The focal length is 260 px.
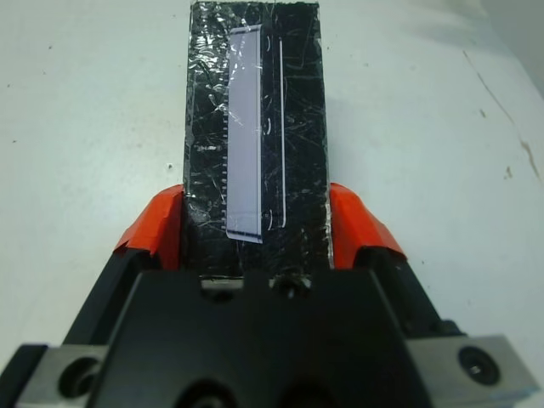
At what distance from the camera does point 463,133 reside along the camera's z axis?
17.9cm

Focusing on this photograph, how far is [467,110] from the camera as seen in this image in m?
0.190

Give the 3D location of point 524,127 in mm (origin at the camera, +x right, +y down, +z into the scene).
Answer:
(205, -66, 189)

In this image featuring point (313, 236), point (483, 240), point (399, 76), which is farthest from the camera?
point (399, 76)

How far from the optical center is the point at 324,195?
4.15 inches

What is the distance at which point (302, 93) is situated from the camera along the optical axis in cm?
11.3

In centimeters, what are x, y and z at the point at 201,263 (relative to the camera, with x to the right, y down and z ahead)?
(-2.2, 2.0, 10.2)

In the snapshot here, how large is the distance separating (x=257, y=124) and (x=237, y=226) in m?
0.045

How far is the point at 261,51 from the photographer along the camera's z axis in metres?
0.117

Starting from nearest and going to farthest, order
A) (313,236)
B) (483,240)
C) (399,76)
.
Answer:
(313,236) → (483,240) → (399,76)

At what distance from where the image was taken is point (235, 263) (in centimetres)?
10.1

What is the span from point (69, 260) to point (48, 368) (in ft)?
0.270

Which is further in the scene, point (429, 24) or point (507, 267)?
point (429, 24)

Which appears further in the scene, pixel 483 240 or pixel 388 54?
pixel 388 54

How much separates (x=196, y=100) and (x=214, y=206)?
50 millimetres

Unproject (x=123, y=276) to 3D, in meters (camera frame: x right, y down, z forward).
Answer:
(-0.038, 0.018, 0.073)

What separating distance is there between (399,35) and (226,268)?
0.260 meters

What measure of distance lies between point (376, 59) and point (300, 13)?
11.6 centimetres

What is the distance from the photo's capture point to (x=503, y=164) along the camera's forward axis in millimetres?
170

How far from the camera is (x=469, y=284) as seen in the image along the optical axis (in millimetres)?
130

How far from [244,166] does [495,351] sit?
9.2 centimetres

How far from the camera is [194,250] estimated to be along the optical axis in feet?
0.340

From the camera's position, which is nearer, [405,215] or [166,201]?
[166,201]
